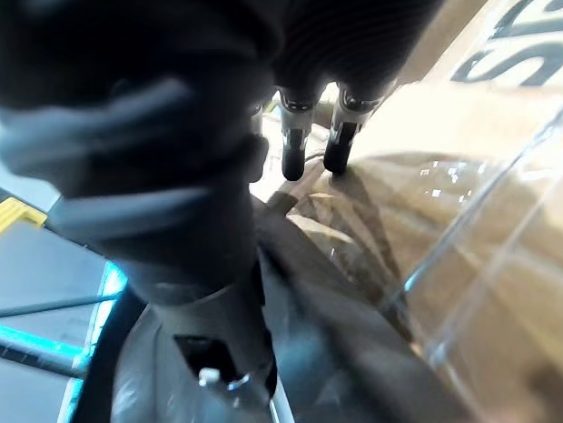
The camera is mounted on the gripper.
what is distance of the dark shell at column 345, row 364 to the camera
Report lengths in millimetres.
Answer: It's about 90 mm away.
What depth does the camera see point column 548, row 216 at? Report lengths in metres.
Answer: Maybe 0.112 m.
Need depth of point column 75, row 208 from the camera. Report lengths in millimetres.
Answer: I'd estimate 54 mm.
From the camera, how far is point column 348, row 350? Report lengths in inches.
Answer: Around 3.6 in.
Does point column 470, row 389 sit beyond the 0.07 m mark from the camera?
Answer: yes
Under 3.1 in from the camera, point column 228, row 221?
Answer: yes
